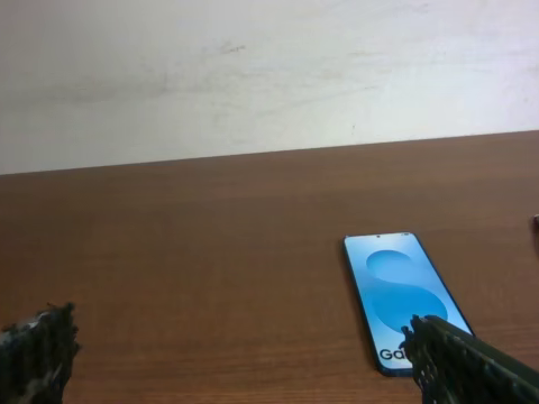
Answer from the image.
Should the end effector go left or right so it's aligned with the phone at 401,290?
Right

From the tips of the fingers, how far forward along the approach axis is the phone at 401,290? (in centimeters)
18.1 centimeters

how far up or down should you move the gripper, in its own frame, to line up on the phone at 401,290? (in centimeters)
13.6 centimeters down

